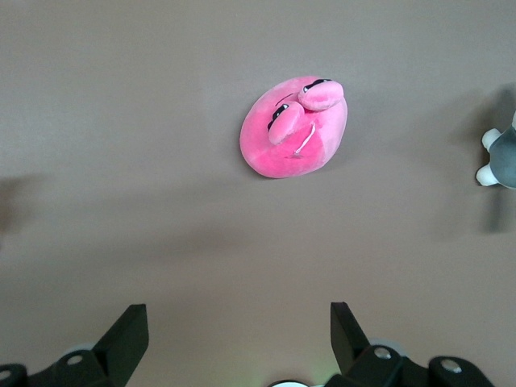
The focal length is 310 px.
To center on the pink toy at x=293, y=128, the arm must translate right.
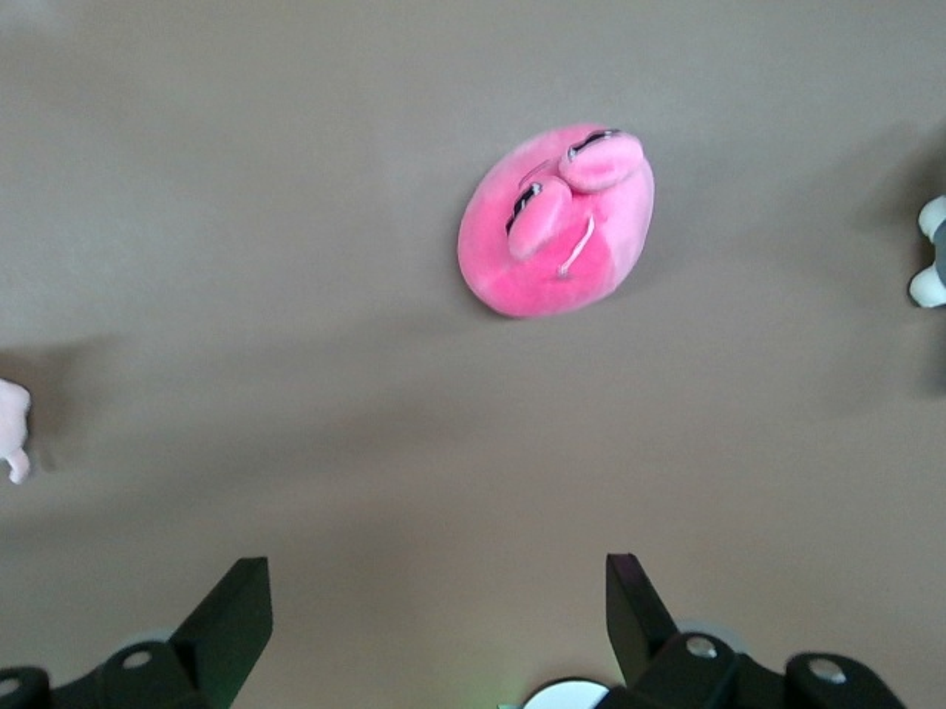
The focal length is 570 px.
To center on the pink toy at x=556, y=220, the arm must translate right.
